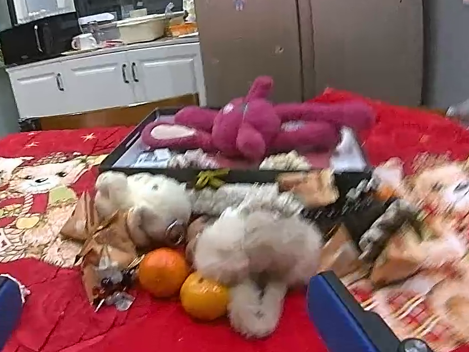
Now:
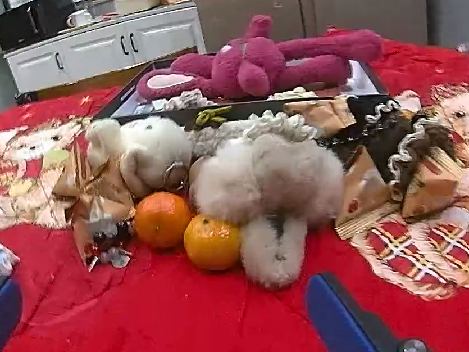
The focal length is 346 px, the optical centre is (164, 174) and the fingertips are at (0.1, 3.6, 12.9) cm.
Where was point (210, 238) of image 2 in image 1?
[204, 294]
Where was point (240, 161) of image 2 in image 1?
[234, 232]
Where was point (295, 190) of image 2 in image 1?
[278, 260]
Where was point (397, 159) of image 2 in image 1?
[368, 237]
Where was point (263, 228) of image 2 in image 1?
[248, 290]
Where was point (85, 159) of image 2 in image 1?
[93, 207]
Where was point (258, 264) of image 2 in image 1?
[241, 318]
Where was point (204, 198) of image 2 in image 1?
[200, 260]
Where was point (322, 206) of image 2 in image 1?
[301, 273]
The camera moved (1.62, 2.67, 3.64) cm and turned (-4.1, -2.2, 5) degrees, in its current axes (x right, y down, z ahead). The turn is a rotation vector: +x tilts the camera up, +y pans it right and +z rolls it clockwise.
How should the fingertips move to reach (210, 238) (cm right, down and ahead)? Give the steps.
Same point in image 1: (204, 294)
Lens distortion: too large to triangulate
Estimated depth: about 20.0 cm
Right of the camera = (x - centre x) * depth / focal length = (210 - 164) * 20.0 / 346 = 2.7 cm
Down from the camera = (y - centre y) * depth / focal length = (238 - 174) * 20.0 / 346 = 3.7 cm
From the fingertips = (right, down, depth) - fingertips = (2.7, 3.7, 20.0) - (0.1, 3.6, 12.9) = (2.6, 0.1, 7.1) cm
Between the fingers? no
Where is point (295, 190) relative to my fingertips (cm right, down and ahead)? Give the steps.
Same point in image 1: (278, 260)
Lens distortion: too large to triangulate
Estimated depth: about 18.9 cm
Right of the camera: about 7.5 cm
Down from the camera: about 0.9 cm
From the fingertips = (right, down, depth) - fingertips = (7.5, 0.9, 18.9) - (0.1, 3.6, 12.9) = (7.4, -2.7, 6.0) cm
Between the fingers? no
